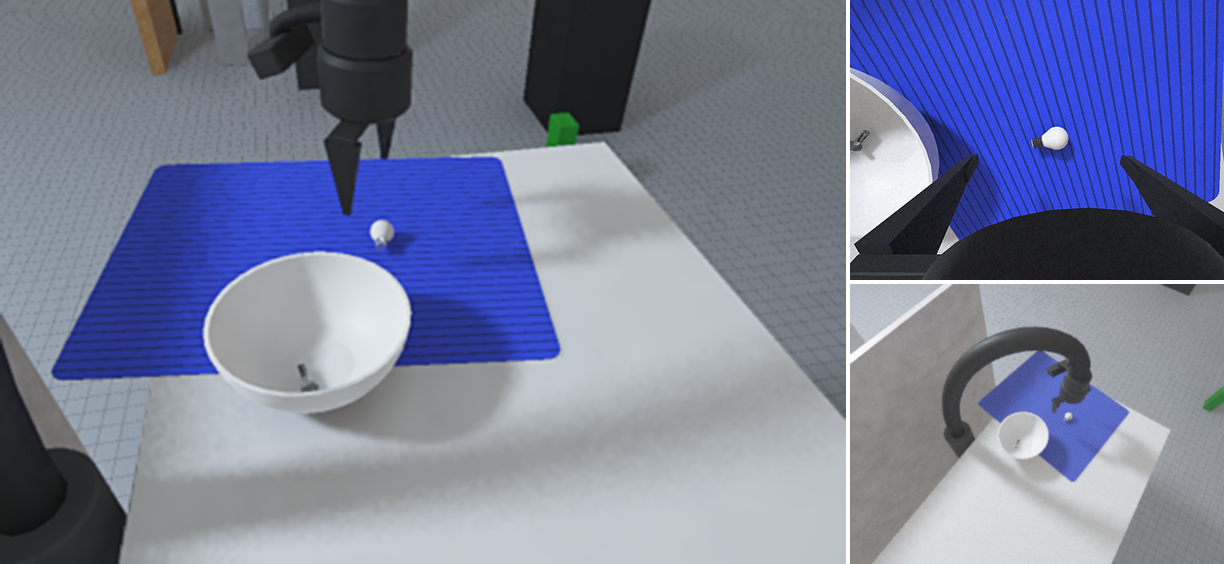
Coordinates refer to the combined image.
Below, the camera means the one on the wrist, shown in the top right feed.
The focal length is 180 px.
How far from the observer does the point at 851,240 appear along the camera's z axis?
0.877 feet

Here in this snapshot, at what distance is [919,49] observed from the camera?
0.175 meters

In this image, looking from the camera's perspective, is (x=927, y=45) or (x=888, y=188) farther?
(x=888, y=188)

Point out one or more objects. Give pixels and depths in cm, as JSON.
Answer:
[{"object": "bowl", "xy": [886, 153], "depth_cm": 21.0}, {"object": "bolt", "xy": [856, 144], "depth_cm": 19.4}, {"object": "bulb", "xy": [1052, 139], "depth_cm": 18.5}]

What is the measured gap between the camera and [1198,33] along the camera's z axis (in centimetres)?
17.1

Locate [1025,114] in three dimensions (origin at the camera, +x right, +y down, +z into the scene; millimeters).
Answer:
(-12, -27, 198)

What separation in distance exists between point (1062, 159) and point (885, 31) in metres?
0.214

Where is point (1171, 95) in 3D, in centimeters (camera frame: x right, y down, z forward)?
(14.0, -4.7, 19.2)

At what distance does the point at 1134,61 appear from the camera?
18.0 cm

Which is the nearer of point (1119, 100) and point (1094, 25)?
point (1094, 25)

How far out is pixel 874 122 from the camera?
0.645ft

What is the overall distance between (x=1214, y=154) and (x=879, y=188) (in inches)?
15.36

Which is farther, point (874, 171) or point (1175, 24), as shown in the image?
point (874, 171)

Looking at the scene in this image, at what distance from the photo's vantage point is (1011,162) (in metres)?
0.220

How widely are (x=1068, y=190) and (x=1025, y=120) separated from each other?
0.349ft

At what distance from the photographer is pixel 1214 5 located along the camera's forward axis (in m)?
0.163

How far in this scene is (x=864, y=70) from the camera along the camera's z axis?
0.594 feet

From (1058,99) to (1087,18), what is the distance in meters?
0.075
